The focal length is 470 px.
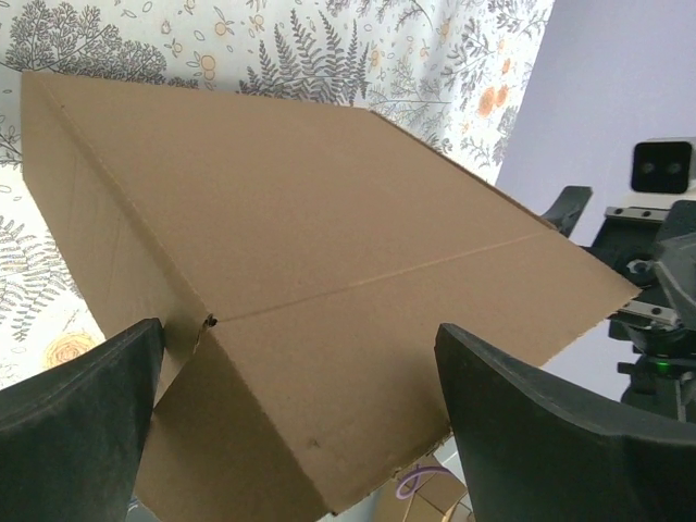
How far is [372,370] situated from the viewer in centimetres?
14.4

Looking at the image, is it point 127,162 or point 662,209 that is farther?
point 662,209

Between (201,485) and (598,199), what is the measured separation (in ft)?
2.471

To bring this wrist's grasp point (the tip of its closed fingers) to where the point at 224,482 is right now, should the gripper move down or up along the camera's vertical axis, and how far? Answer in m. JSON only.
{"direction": "down", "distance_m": 0.042}

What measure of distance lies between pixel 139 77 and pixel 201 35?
0.174ft

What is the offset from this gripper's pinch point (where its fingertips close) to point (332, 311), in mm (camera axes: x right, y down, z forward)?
(9, -3, 9)

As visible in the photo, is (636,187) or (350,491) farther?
(636,187)

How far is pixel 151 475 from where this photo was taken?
15.2 centimetres

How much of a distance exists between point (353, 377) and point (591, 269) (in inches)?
8.81

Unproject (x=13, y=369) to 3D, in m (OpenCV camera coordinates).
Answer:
(-0.222, 0.072, 0.290)

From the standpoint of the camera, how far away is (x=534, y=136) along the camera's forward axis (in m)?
0.781

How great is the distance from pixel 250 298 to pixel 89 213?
0.279ft

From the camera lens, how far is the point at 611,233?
395 millimetres

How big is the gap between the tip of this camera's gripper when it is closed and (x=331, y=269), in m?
0.035

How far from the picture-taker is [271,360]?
130 mm

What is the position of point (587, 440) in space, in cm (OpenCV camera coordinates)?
(3.5, 2.6, 7.1)

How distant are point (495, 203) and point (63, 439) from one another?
0.297m

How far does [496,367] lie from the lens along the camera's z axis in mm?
105

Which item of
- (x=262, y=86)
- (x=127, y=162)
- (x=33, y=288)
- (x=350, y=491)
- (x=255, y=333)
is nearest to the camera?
(x=350, y=491)

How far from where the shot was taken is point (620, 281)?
311mm

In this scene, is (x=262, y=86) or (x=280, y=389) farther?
(x=262, y=86)

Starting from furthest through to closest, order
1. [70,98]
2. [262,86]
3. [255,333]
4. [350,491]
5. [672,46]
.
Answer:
1. [672,46]
2. [262,86]
3. [70,98]
4. [255,333]
5. [350,491]

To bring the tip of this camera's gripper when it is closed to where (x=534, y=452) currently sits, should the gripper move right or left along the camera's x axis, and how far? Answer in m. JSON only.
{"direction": "right", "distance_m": 0.048}

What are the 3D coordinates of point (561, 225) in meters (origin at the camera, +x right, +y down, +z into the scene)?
(0.168, -0.028, 0.385)

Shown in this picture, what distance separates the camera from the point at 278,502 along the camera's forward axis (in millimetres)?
114

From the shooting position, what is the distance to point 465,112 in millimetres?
607

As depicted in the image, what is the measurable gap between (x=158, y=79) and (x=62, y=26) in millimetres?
62
